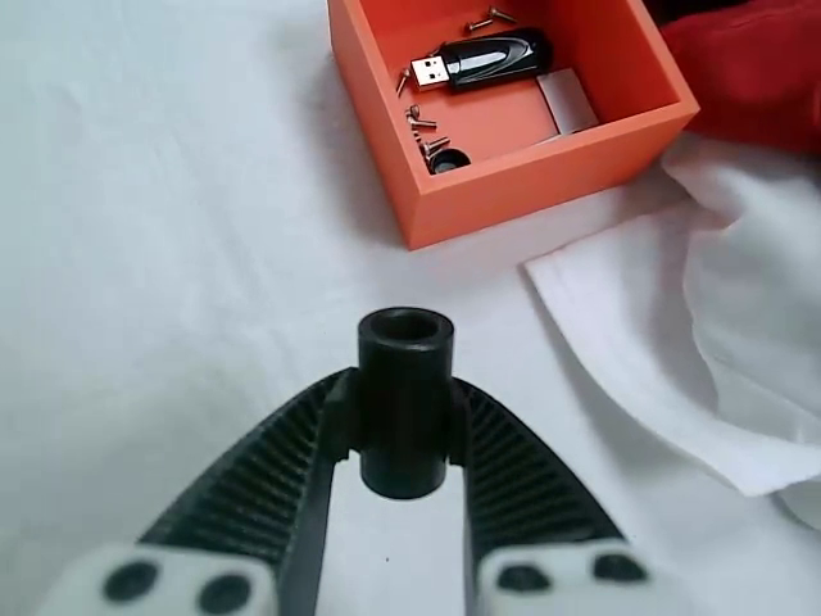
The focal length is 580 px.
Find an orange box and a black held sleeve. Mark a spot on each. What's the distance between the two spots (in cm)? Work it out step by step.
Orange box: at (539, 166), depth ≈ 19.6 cm
Black held sleeve: at (406, 385), depth ≈ 12.5 cm
Gap in the image plane ≈ 7.8 cm
Depth gap = 19.6 - 12.5 = 7.1 cm
Straight-line distance = sqrt(gap in the image plane^2 + depth gap^2) = sqrt(7.8^2 + 7.1^2) = 10.5 cm
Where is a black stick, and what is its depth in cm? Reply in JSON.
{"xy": [481, 58], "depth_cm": 24.2}
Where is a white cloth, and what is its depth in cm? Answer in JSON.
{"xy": [720, 347], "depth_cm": 20.5}
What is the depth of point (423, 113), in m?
0.24
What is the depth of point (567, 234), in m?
0.24
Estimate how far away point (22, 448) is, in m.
0.20
